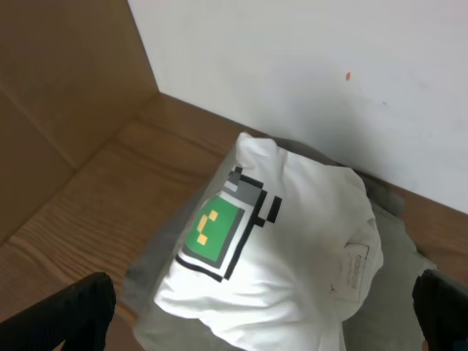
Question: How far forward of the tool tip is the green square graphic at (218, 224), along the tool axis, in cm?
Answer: 18.3 cm

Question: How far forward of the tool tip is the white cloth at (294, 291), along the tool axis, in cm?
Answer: 15.9 cm

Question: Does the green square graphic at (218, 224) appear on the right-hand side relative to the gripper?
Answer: no

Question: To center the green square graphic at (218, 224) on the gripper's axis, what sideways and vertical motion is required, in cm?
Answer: left: 4.4 cm, down: 10.5 cm

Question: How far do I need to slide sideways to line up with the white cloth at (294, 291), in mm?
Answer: right: 30 mm

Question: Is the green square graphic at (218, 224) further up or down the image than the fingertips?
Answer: up

